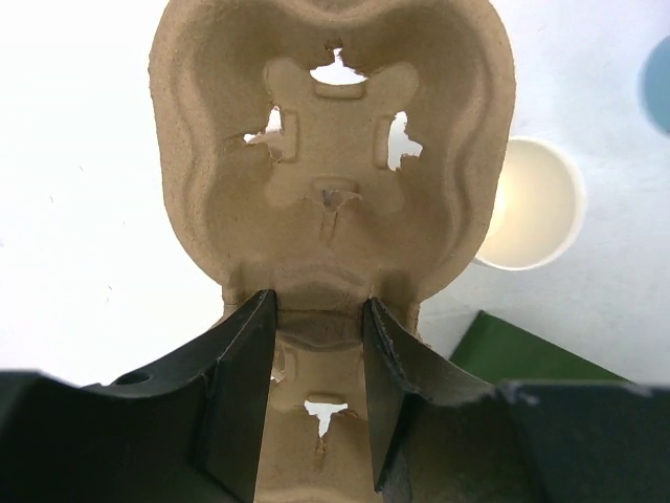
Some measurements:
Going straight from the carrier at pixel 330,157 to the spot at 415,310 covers 6.8 cm.
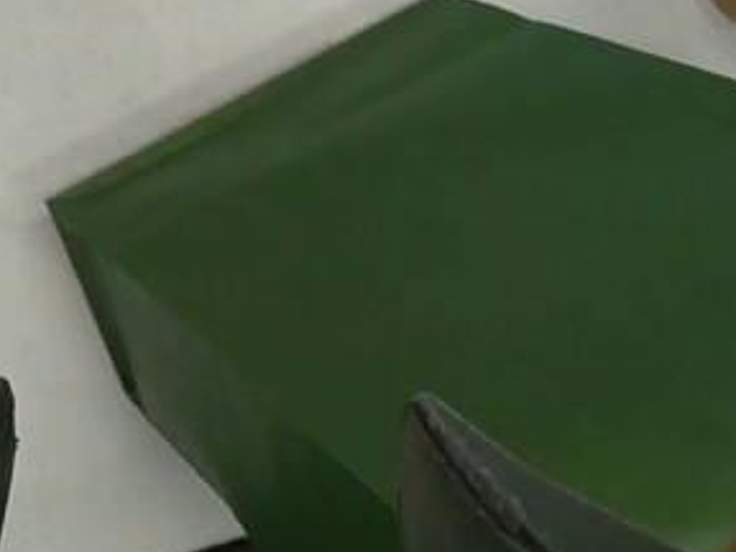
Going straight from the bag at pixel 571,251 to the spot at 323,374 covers 8.2 cm.
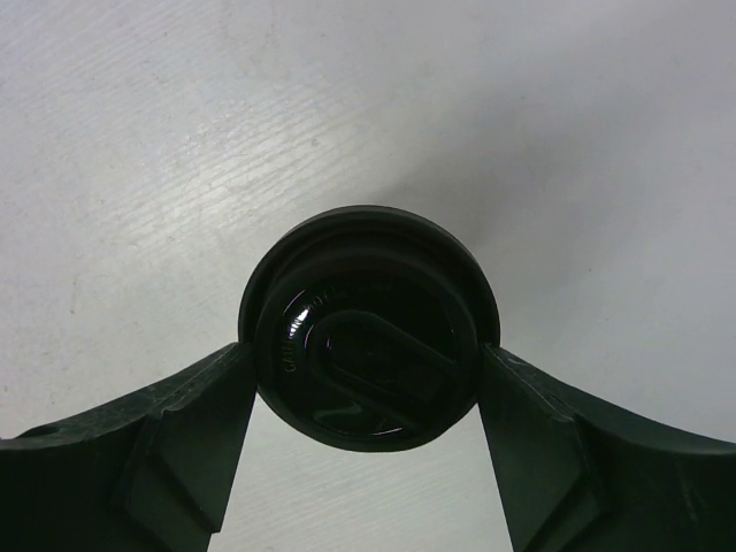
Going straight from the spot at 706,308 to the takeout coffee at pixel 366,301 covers 21.8 cm.
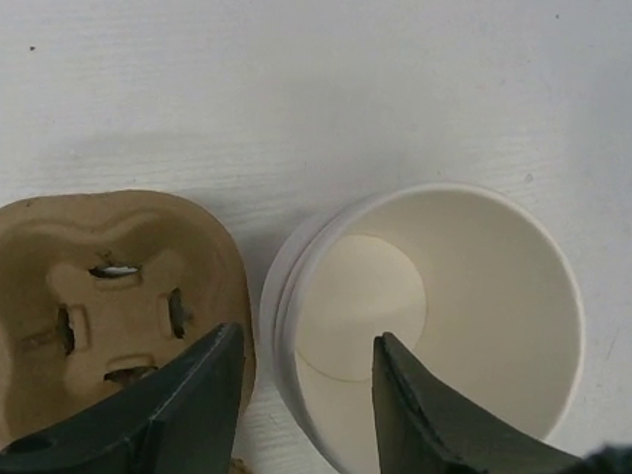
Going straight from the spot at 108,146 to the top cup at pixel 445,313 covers 17.3 cm.
